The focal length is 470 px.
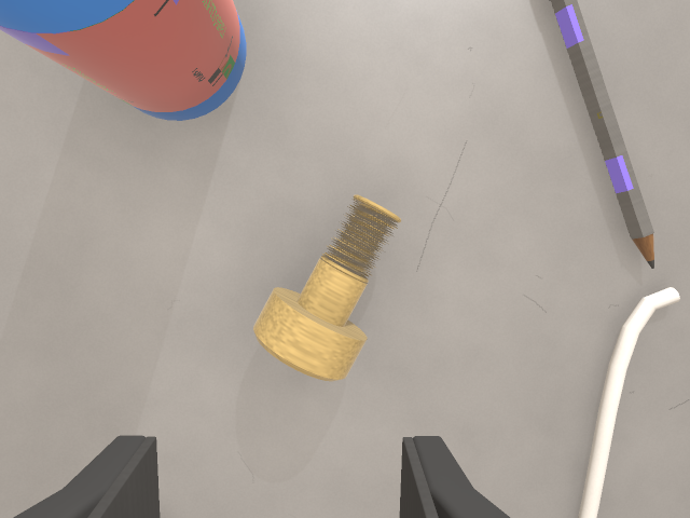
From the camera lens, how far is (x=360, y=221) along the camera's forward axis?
0.163 meters

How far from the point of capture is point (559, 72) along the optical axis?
0.611ft

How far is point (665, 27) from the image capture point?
187 mm

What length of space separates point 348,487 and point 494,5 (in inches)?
7.91

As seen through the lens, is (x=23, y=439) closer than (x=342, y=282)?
No

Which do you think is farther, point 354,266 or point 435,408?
point 435,408

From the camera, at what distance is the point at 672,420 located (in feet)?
0.665

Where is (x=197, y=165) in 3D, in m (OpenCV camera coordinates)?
(-0.056, -0.036, 0.182)

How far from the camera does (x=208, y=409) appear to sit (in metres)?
0.191

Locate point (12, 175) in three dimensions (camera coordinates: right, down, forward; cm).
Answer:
(-12.5, -3.1, 17.8)

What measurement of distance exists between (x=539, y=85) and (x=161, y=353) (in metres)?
0.183

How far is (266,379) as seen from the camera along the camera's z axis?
0.191m

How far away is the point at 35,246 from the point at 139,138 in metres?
0.058

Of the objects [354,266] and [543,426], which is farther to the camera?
[543,426]

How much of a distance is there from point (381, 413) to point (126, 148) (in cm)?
14.5

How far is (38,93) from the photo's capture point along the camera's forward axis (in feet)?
0.578

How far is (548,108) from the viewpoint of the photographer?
7.38 inches
